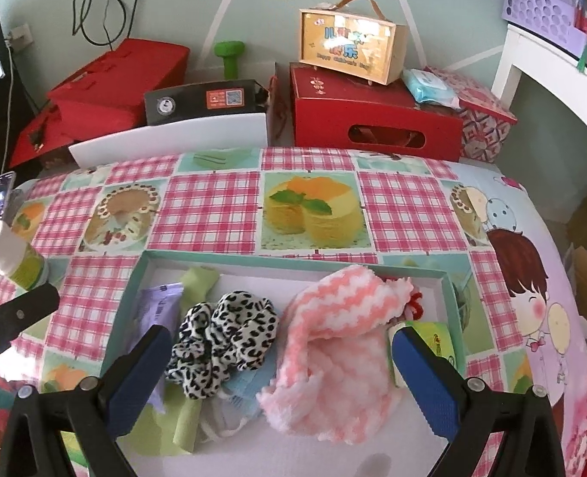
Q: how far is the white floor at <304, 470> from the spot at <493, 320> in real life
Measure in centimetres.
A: 23
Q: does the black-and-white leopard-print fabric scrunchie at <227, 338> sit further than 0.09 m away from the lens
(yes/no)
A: yes
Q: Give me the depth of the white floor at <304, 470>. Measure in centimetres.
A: 14
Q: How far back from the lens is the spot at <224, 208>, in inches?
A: 12
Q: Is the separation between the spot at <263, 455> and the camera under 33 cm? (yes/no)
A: yes
